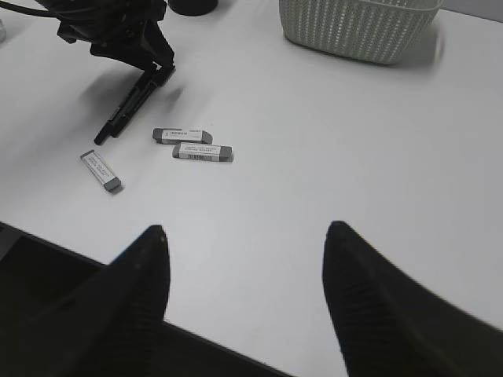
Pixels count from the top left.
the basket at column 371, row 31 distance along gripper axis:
15.7 inches
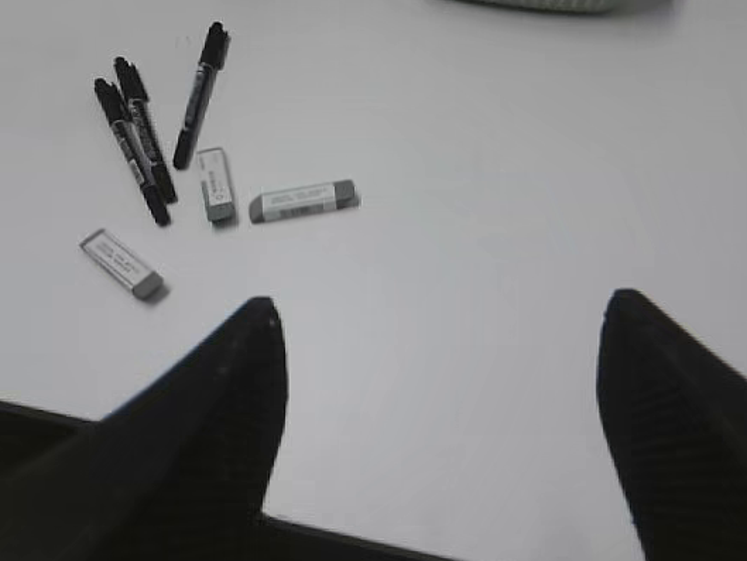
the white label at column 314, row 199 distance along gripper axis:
10.8 inches
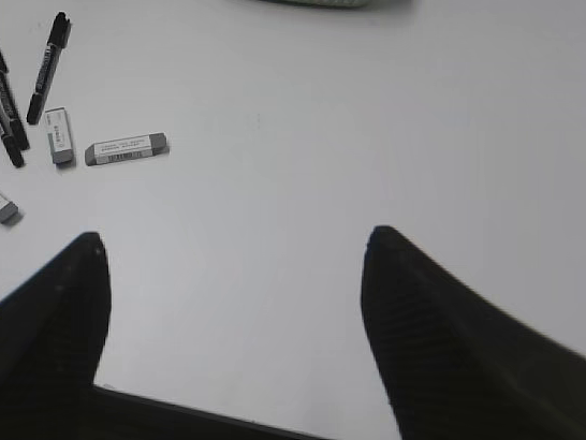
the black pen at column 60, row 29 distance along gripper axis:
15.9 inches
